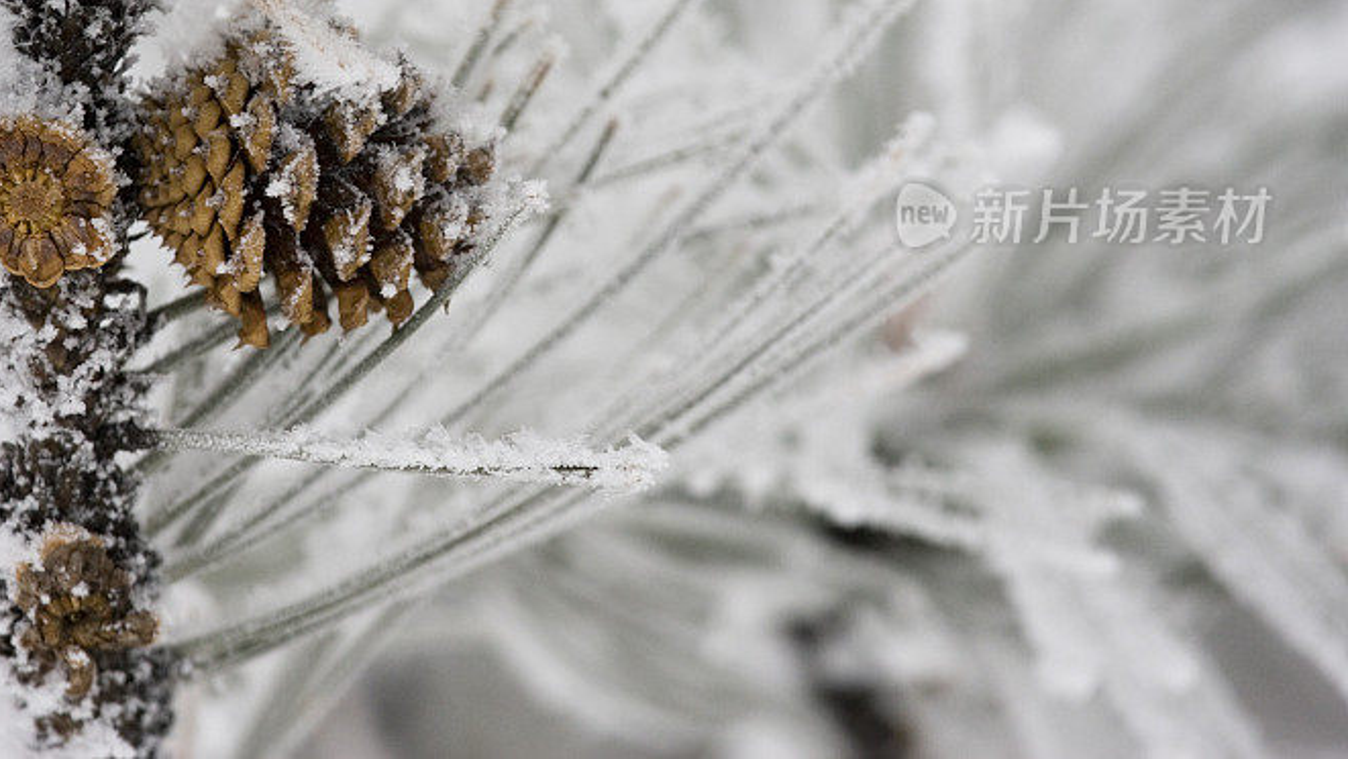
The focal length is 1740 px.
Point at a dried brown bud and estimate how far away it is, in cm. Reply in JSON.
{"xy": [37, 200], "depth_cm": 19.1}
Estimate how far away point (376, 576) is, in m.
0.227
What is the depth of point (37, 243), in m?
0.192
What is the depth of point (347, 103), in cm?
19.9
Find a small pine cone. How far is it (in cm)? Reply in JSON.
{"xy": [308, 188], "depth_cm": 19.3}
